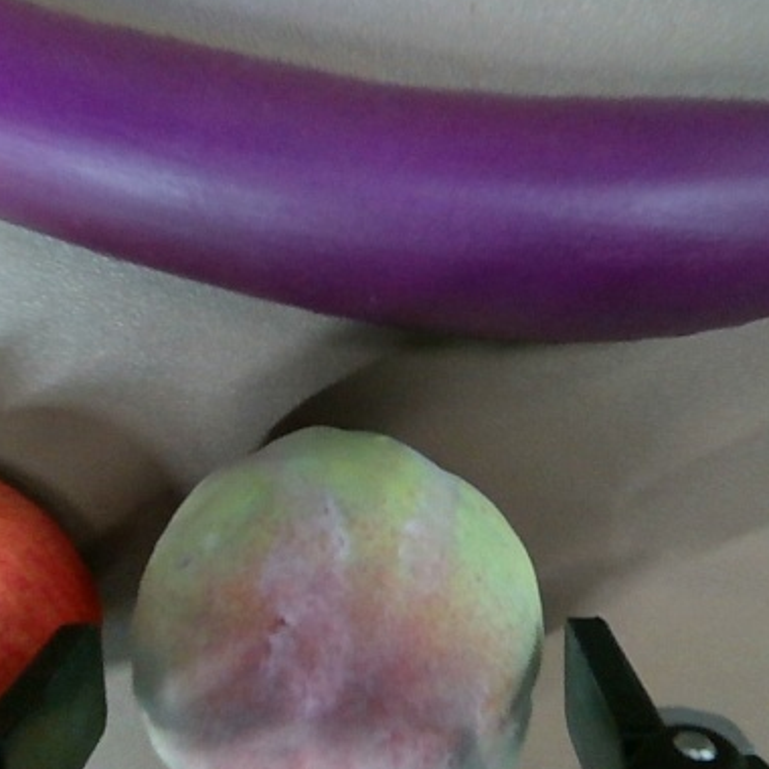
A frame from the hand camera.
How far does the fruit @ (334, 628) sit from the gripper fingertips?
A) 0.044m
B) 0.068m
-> A)
